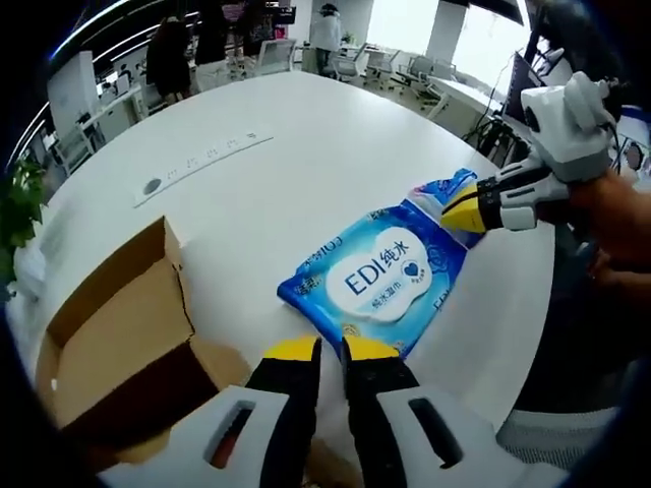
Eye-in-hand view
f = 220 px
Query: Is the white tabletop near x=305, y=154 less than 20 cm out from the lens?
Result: No.
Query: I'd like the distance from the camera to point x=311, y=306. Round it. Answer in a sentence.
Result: I'd say 16 cm.
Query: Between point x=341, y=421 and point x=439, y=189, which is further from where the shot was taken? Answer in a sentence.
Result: It would be point x=439, y=189.
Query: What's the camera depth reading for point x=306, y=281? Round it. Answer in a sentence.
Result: I'd say 18 cm.
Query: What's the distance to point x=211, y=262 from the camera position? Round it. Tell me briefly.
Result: About 21 cm from the camera.
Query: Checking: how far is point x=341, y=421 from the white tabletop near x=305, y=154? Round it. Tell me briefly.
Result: Around 37 cm.
